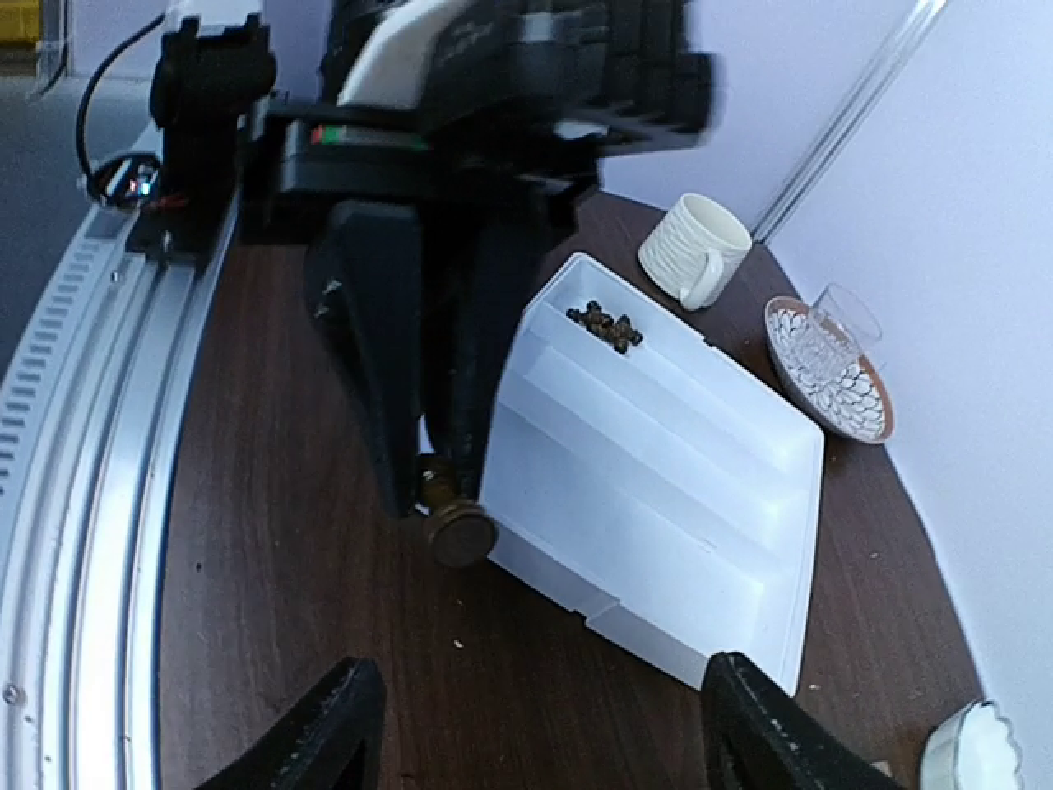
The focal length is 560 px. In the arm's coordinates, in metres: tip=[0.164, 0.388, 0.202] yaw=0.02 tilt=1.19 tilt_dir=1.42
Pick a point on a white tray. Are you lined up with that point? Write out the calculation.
White tray: at (652, 478)
Spot straight below the gripper: (387, 754)
Offset right in the image ~ 0.161 m
Offset up in the image ~ 0.193 m
Image right, in the arm's axes = (cos(yaw), sin(yaw)) = (cos(0.02), sin(0.02)) = (1.000, 0.020)
Image up, in the arm's axes = (-sin(yaw), cos(yaw)) = (-0.020, 1.000)
Move = offset right * image right + offset up * image up = 0.161 * (1.000, 0.020) + 0.193 * (-0.020, 1.000) = (0.157, 0.196) m
Goal = tip + move = (0.164, 0.388) + (0.157, 0.196) = (0.321, 0.584) m
Length of the move = sqrt(0.157**2 + 0.196**2) = 0.251 m
Lined up (within 0.02 m)? 0.251 >= 0.02, so no
